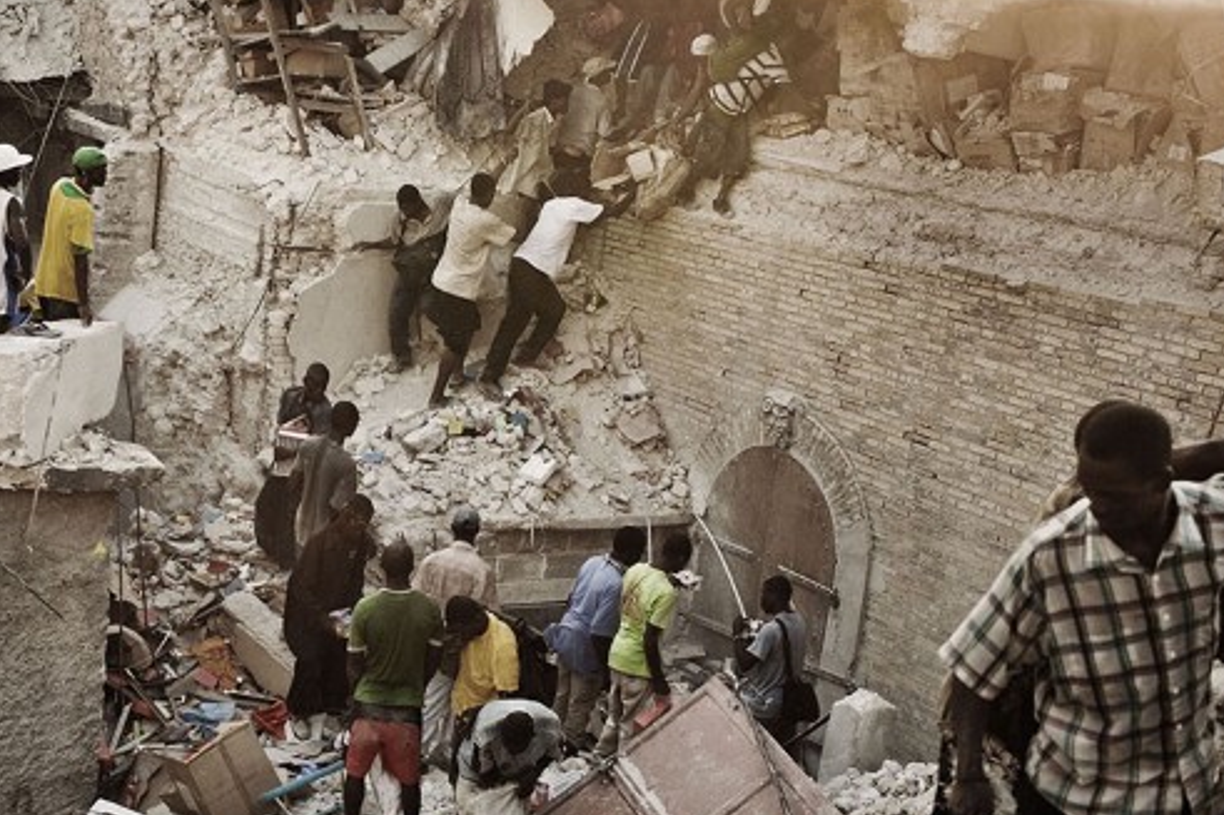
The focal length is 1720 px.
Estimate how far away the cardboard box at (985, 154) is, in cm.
1021.9
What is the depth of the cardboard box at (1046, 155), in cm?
980.5
